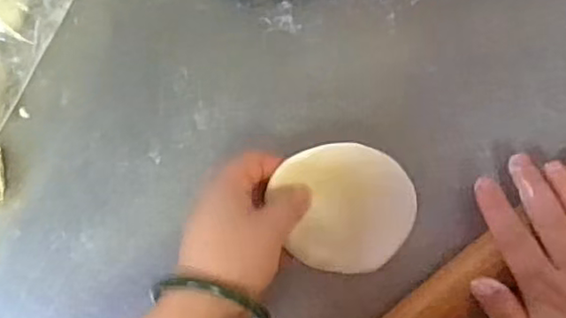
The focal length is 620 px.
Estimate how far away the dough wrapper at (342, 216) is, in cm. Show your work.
Endpoints: (267, 190), (415, 190)
True span ≈ 9.5 cm
Span in the image = 415 - 267 = 148 px
Depth = focal length * true span / span in the image = 620 * 9.5 / 148 = 39.8 cm
